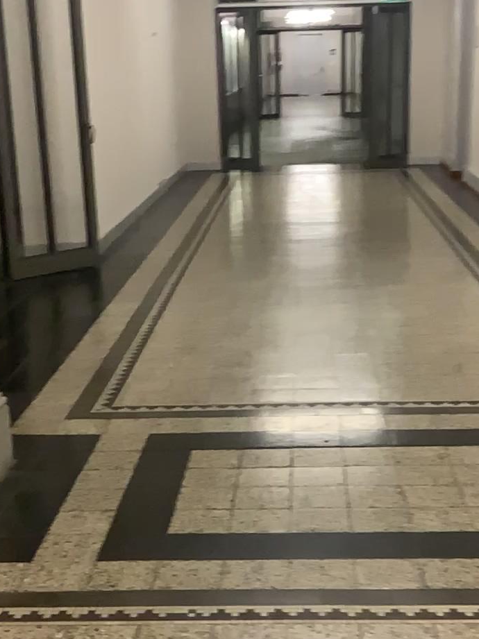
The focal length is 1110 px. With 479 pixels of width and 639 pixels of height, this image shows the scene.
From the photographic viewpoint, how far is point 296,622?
3016mm

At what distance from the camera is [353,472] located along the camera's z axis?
4074mm

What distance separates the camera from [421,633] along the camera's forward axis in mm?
2927

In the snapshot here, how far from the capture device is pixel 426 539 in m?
3.50

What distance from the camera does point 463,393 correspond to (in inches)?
192

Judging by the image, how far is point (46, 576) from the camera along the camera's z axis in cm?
333

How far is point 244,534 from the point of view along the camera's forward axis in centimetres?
358
